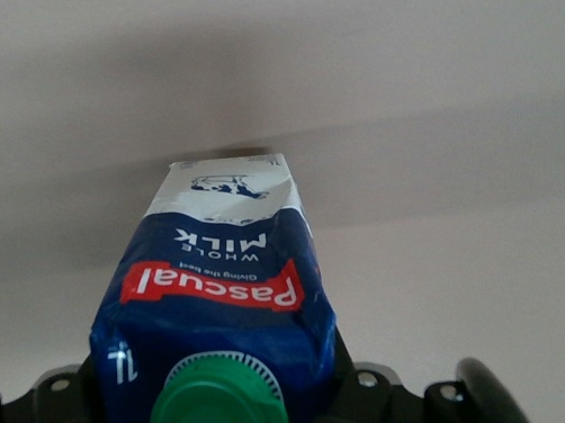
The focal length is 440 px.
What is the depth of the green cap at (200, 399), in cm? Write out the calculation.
Actual span: about 2.8 cm
Endpoints: (158, 399), (279, 399)
Span in the image = 279 - 158 = 121 px
Distance = focal length * actual span / span in the image = 440 * 2.8 / 121 = 10.2 cm
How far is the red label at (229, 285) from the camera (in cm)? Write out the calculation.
Actual span: about 5.4 cm
Endpoints: (123, 285), (301, 285)
Span in the image = 301 - 123 = 178 px
Distance = focal length * actual span / span in the image = 440 * 5.4 / 178 = 13.3 cm
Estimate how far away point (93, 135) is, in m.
0.31
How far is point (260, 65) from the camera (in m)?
0.29
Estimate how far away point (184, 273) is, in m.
0.14
